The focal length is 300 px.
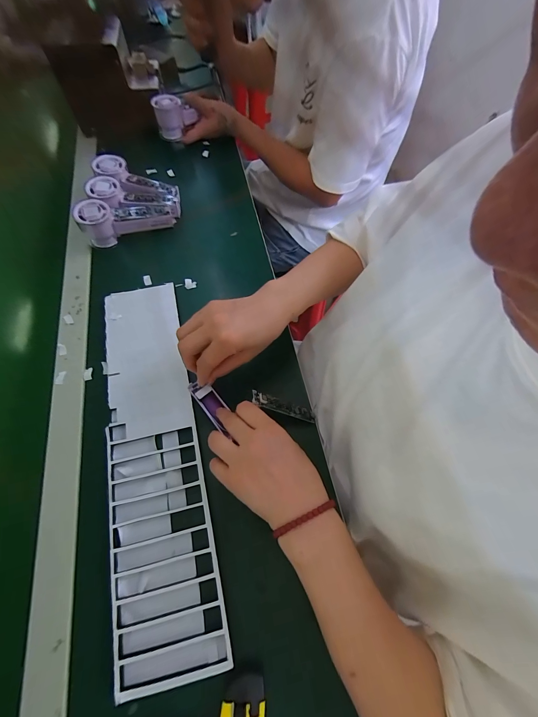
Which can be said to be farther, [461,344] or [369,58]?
[369,58]

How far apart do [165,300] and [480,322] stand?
41.3 centimetres

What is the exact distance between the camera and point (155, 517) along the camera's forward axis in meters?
0.337

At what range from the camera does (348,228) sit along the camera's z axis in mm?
399

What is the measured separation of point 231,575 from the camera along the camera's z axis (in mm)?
313

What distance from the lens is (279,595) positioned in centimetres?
31.1

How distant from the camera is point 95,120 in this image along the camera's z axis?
626mm

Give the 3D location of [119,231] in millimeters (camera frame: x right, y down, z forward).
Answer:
(-257, -218, 511)

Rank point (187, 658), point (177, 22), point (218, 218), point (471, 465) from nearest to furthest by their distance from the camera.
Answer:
point (471, 465)
point (187, 658)
point (218, 218)
point (177, 22)

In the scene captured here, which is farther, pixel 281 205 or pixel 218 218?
pixel 281 205

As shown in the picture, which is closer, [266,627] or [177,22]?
[266,627]

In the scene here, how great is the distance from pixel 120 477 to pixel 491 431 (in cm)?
37.4

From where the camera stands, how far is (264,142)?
0.658m

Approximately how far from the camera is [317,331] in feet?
1.379

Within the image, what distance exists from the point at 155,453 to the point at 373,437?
257 mm

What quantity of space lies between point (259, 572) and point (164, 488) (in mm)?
140

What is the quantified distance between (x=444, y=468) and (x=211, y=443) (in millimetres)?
216

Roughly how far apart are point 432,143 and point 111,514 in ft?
4.080

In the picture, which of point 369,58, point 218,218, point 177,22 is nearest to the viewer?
point 369,58

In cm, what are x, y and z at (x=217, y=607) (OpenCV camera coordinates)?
(-5.2, 25.2, 30.0)

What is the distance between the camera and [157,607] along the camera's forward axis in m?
0.303

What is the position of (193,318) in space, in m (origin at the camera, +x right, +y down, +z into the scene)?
(-0.087, -0.046, 0.345)

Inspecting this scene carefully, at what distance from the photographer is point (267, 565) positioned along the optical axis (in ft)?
1.054
